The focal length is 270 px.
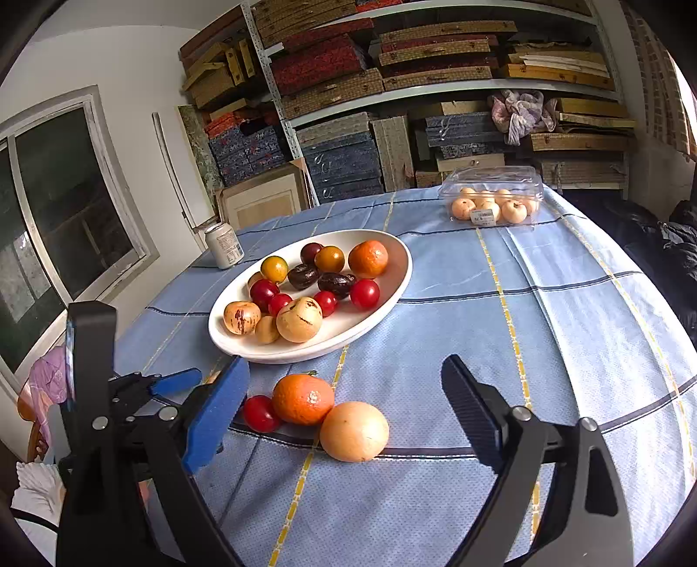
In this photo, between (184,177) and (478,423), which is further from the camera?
(184,177)

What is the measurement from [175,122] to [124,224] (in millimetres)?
703

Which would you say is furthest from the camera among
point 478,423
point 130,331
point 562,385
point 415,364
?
point 130,331

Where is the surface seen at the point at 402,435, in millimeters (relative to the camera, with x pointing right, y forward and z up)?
(41, 166, -105)

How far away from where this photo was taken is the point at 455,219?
16.39 inches

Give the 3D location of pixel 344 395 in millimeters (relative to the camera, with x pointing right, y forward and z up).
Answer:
(0, 210, -90)

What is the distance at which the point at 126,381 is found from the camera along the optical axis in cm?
17.6

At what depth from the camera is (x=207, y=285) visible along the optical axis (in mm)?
492

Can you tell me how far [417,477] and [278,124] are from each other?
1.638 metres

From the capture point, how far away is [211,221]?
5.113ft

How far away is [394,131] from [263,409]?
1.342 metres

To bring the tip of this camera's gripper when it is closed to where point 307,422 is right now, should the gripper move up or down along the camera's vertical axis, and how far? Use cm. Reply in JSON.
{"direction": "down", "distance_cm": 6.0}

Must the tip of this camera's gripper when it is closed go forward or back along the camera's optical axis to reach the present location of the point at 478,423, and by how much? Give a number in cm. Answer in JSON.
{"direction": "back", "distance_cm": 5.6}

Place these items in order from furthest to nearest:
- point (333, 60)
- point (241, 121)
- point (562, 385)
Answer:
1. point (241, 121)
2. point (333, 60)
3. point (562, 385)

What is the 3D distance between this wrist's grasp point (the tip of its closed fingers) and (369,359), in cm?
11.2

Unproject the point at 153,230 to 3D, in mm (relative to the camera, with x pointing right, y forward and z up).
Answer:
(-1061, 1191, 312)

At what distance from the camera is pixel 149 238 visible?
1.182m

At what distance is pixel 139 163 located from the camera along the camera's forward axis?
3.449 feet

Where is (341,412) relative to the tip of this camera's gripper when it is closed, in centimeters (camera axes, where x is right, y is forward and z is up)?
(-0.3, 3.6, -4.7)

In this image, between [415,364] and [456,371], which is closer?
[456,371]

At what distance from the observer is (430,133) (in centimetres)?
108.7

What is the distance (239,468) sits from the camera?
0.552ft

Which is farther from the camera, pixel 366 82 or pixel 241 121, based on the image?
pixel 241 121

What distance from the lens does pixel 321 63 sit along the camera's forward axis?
35.90 inches

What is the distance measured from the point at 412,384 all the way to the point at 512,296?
144 millimetres

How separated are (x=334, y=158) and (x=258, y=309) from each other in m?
1.232

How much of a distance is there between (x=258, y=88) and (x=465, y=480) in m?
1.953
